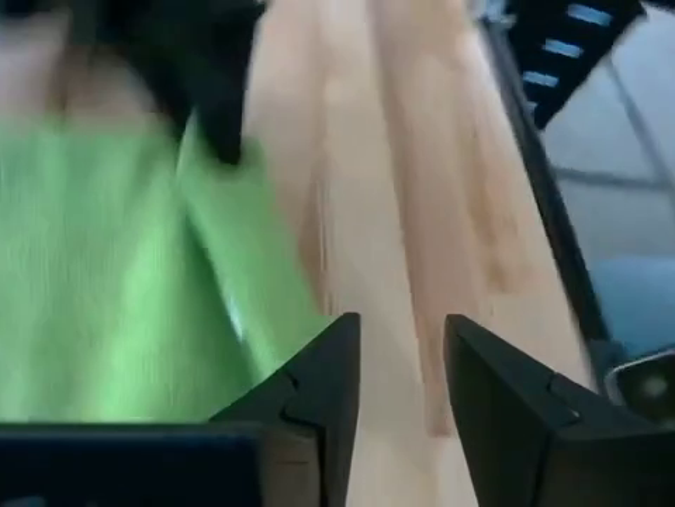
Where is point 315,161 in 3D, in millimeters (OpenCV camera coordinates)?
(-11, -47, 236)

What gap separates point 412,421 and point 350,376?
0.118 metres

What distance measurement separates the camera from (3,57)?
0.710ft

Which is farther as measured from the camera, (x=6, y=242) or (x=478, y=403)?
(x=6, y=242)

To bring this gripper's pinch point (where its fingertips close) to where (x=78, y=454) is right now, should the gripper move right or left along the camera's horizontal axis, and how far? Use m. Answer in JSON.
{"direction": "left", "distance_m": 0.038}

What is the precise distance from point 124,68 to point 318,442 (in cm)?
23.3

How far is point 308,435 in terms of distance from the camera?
54 millimetres

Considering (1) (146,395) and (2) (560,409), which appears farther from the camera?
(1) (146,395)

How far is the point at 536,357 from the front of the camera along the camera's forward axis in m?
0.216

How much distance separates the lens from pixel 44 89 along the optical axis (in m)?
0.214

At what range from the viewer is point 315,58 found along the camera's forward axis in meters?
0.273

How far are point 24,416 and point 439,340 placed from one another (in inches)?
6.23

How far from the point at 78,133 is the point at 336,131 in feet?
0.400

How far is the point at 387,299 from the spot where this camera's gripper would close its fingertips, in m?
0.101

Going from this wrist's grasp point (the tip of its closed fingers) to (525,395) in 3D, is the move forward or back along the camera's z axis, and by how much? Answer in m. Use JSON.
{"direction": "back", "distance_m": 0.043}

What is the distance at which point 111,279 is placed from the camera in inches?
7.15

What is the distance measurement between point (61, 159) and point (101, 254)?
0.159 feet

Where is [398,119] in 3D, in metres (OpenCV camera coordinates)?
(0.036, -0.079, 0.267)

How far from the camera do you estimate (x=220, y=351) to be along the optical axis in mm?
179

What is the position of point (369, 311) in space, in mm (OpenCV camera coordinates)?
(15, 26, 204)

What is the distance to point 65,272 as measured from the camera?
0.179 meters

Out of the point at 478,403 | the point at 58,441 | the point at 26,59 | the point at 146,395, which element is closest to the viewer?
the point at 58,441

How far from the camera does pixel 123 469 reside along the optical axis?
0.120ft

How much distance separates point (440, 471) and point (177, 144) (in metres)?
0.182

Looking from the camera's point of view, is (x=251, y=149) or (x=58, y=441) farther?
(x=251, y=149)

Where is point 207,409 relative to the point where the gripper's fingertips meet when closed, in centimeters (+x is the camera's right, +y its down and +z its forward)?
(-6.5, 3.7, 6.0)

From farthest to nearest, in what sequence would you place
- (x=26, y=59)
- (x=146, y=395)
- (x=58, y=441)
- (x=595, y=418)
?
(x=26, y=59), (x=146, y=395), (x=595, y=418), (x=58, y=441)
